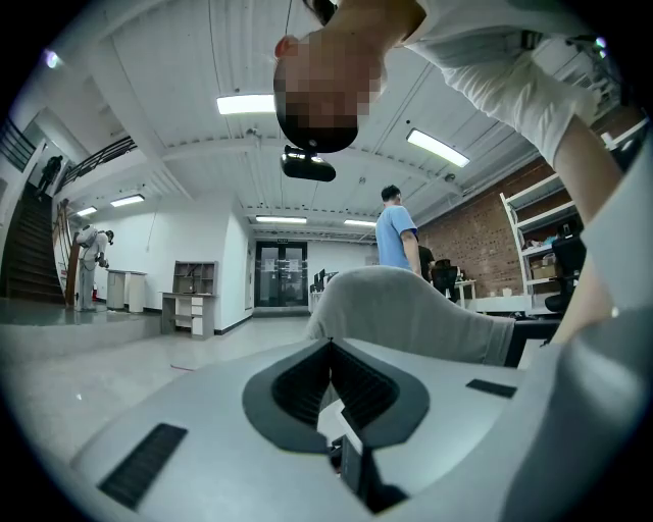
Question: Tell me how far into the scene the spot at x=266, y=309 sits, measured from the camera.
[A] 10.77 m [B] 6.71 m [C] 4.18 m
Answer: C

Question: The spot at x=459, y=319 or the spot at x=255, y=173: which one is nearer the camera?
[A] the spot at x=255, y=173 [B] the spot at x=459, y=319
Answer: B

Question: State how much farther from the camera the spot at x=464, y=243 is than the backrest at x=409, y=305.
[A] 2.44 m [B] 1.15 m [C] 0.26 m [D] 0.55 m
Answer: A

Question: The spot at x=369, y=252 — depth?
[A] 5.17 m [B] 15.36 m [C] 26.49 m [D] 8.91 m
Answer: A

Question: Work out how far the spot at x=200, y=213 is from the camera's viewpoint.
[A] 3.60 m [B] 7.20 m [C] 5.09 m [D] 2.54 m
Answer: D

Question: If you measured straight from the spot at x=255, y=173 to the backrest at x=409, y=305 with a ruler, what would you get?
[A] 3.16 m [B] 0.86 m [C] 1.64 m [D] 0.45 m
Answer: A

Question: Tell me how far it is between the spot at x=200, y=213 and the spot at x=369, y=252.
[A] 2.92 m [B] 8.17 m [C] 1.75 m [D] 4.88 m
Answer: D

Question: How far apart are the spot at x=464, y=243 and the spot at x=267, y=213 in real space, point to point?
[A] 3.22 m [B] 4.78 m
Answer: B

